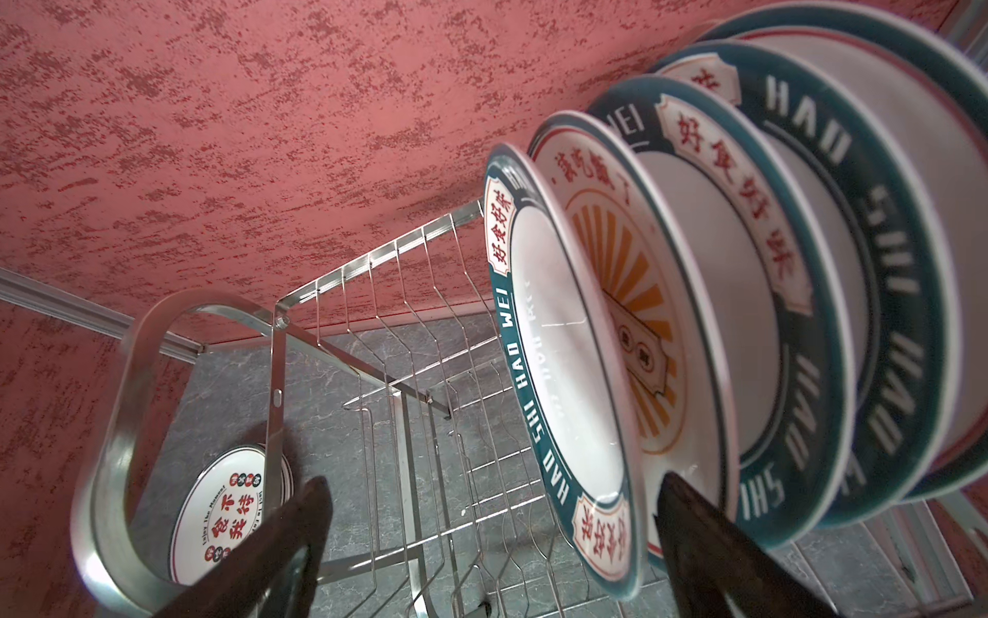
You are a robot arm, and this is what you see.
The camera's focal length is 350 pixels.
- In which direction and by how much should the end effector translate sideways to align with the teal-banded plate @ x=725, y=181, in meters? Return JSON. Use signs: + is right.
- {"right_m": 0.071}
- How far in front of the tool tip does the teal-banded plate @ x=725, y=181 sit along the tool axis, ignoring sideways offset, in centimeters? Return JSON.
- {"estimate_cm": 4.6}
